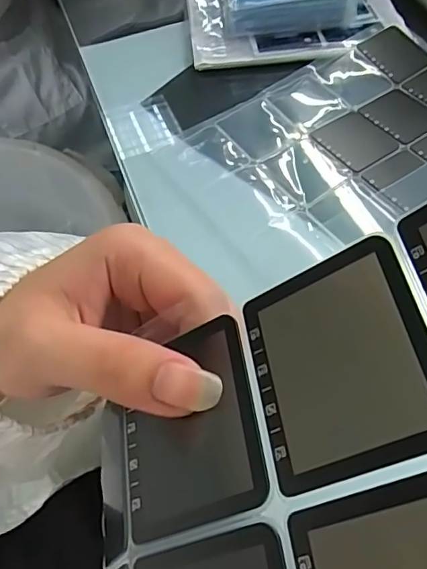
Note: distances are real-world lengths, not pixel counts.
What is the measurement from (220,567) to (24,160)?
70.4cm

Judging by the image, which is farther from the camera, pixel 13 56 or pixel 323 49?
pixel 13 56

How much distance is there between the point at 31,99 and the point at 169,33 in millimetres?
396

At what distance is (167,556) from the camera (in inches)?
5.86

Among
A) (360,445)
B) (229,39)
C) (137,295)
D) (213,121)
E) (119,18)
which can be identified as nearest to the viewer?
(360,445)

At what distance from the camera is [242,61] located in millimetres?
451

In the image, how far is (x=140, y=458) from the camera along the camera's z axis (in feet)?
0.546

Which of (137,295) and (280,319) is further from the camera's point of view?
(137,295)

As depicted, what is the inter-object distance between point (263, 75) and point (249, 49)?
3.3cm

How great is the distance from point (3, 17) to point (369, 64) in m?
0.650

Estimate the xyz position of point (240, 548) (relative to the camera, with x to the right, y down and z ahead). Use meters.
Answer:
(0.007, 0.067, 0.135)

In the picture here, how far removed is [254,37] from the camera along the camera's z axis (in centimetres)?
45.9

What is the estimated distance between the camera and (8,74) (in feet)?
2.742

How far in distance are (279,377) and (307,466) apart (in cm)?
2.5

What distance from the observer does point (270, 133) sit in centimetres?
40.4

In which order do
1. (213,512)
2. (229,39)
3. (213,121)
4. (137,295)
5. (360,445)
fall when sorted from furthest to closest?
(229,39), (213,121), (137,295), (213,512), (360,445)

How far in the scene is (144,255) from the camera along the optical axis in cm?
17.8

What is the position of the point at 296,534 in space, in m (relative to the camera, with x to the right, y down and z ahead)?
(0.020, 0.060, 0.126)

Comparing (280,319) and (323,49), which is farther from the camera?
(323,49)

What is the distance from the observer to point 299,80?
1.429ft

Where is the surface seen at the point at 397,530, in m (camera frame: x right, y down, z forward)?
(0.040, 0.053, 0.112)

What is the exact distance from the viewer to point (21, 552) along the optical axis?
34.8cm

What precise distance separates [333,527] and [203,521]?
0.039 m
